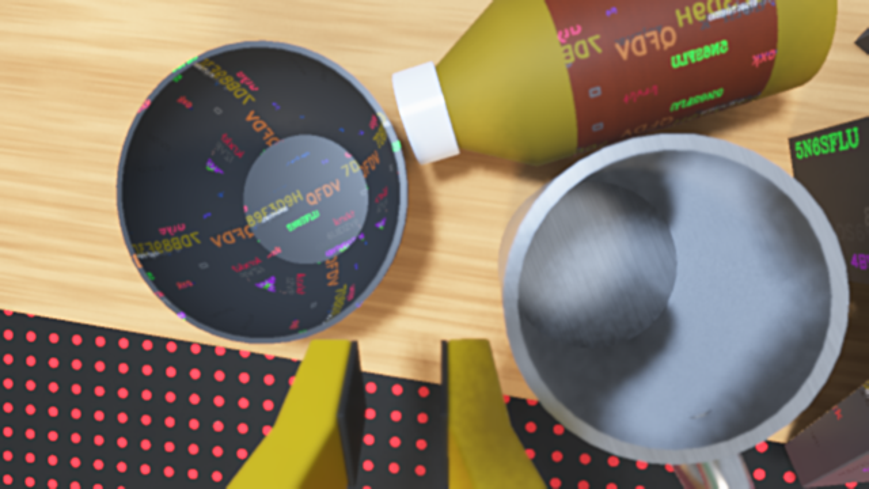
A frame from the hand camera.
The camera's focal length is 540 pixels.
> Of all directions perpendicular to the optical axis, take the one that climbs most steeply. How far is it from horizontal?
7°.
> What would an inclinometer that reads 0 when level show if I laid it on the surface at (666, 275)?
0°.
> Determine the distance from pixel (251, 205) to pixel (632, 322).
15 cm.
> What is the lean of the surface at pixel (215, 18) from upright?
90°.
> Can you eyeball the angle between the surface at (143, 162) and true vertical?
10°.
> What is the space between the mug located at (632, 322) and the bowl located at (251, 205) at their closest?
3 cm.
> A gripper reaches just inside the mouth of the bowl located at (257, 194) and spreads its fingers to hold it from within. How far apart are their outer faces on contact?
9 cm.
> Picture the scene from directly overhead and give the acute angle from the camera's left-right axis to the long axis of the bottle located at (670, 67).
16°.
